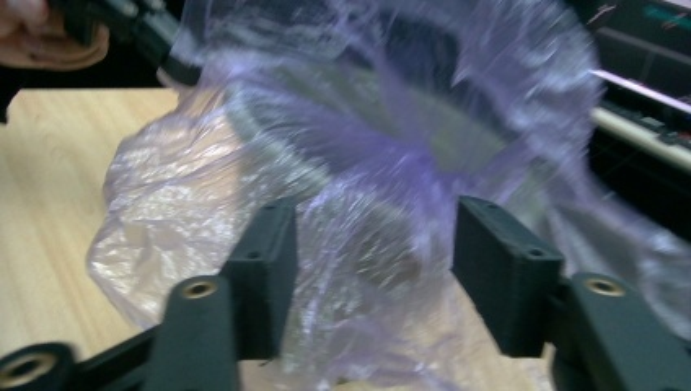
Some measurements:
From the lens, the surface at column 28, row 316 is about 25.7cm away.
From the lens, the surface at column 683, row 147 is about 132.1cm away.
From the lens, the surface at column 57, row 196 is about 35.1cm away.
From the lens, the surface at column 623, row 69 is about 155.1cm away.
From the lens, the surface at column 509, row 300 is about 7.3cm away.
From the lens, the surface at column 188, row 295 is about 6.3cm away.
